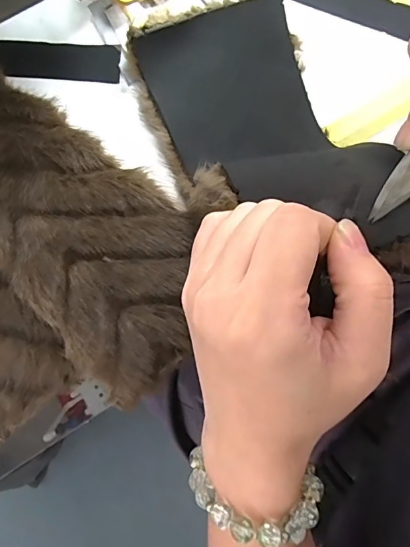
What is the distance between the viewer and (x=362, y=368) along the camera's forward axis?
152mm

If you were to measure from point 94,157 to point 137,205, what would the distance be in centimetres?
4.4

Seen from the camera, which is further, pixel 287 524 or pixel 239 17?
pixel 239 17

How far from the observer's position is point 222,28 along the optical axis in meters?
0.28

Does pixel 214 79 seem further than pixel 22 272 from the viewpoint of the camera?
Yes

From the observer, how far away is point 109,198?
268 millimetres

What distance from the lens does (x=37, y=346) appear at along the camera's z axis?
261 mm

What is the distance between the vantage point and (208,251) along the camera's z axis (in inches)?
6.76

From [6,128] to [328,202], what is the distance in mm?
209

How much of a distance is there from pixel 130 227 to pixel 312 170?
0.418 feet

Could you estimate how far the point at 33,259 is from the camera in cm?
25.0

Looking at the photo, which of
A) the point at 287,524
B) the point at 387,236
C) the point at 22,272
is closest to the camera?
the point at 387,236

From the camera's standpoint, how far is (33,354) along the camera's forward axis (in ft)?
0.85

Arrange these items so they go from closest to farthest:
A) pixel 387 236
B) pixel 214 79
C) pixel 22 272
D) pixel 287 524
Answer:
pixel 387 236 < pixel 287 524 < pixel 22 272 < pixel 214 79

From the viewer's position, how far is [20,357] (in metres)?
0.26

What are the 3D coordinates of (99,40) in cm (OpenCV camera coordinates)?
(-8.0, -17.7, 28.9)

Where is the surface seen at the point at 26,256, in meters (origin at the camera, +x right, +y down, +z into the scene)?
(-0.112, -0.011, 0.250)

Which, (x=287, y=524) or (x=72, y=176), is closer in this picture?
(x=287, y=524)

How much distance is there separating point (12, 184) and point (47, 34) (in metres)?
0.13

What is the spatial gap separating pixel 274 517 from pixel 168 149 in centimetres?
21.5

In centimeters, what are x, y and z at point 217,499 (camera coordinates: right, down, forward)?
(0.5, 10.0, 20.2)

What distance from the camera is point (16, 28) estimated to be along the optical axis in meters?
0.28

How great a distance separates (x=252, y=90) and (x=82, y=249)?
0.16 meters
